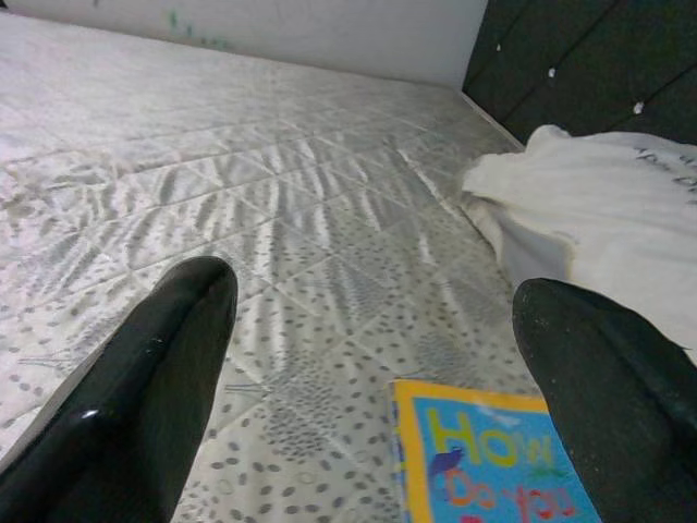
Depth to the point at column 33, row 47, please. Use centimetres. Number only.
94.5
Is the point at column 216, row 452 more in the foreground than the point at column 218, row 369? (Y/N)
N
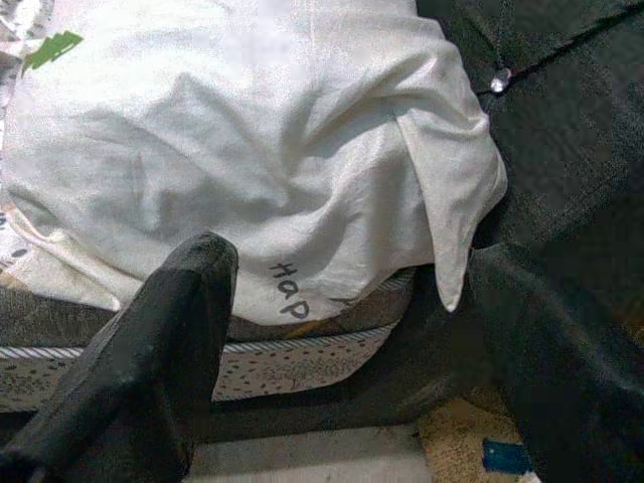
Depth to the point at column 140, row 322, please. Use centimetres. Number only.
6.3
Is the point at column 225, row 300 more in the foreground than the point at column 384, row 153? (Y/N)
Y
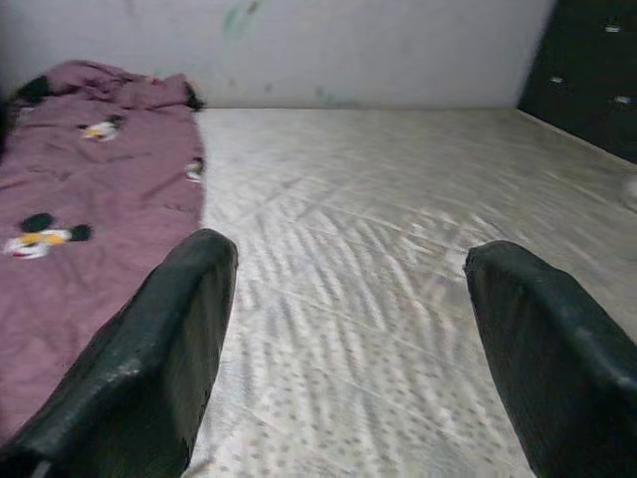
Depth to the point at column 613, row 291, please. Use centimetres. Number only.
72.9
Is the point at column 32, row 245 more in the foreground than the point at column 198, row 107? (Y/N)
Y
